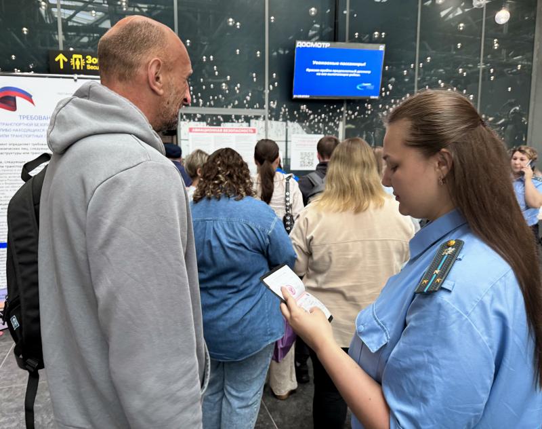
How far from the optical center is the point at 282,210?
347cm

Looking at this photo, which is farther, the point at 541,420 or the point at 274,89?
the point at 274,89

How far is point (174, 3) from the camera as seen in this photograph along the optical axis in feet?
19.2

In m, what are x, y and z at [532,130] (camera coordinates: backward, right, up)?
(-7.59, 5.13, 1.64)

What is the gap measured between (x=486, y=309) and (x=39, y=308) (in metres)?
1.12

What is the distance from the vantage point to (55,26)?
5.42 metres

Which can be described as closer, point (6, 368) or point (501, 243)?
point (501, 243)

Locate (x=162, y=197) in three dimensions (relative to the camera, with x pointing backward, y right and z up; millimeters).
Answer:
(-888, -249, 38)

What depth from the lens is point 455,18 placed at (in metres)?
7.03

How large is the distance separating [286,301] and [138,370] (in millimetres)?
461

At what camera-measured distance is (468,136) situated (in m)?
0.86

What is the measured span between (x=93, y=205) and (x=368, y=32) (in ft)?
22.5

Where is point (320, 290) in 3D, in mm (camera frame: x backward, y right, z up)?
(-2068, 266, -404)

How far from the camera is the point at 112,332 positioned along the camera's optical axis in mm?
862

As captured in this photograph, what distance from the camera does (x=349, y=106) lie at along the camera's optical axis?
6.72 m

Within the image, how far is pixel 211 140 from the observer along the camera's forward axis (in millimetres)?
6168

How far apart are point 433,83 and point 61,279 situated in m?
7.53

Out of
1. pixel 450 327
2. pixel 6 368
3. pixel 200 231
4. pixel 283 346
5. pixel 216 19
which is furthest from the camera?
pixel 216 19

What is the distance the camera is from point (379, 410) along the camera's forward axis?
2.82ft

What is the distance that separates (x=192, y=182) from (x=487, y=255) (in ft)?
10.8

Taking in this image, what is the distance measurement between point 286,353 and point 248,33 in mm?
5365

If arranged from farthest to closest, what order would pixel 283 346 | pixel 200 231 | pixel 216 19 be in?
pixel 216 19 → pixel 283 346 → pixel 200 231

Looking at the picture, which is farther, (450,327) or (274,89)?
(274,89)
